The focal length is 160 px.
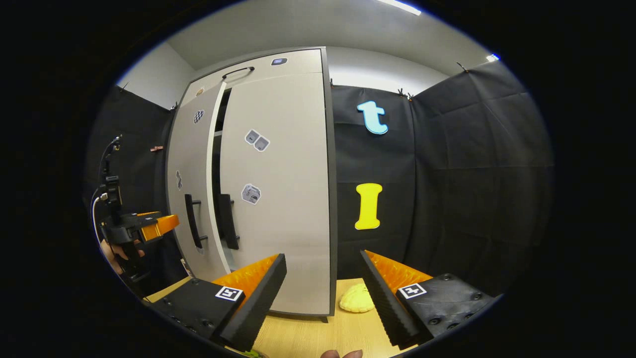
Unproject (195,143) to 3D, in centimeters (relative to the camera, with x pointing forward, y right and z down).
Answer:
(27.1, -28.0, -10.0)

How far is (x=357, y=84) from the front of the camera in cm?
101.0

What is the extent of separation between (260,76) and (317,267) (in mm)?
592

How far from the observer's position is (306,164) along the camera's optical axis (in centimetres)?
32.3

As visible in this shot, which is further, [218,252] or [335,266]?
[335,266]

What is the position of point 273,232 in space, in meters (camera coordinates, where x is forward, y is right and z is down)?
(0.327, -0.102, 0.125)

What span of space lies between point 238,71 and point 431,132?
1.072m

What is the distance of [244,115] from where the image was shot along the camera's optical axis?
32.3cm

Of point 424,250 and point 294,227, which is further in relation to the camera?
point 424,250

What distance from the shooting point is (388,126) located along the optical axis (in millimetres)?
929

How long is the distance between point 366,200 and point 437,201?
45.1cm

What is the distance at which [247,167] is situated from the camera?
1.063 ft

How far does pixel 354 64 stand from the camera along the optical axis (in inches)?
42.62

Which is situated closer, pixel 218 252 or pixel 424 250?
pixel 218 252

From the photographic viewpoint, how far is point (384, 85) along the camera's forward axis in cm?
103.1

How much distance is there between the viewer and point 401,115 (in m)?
0.937

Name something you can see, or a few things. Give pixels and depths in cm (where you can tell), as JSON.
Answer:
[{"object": "wooden tabletop", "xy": [318, 338]}, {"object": "cabinet", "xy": [258, 189], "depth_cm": 32.5}]

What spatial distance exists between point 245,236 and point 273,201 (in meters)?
0.126
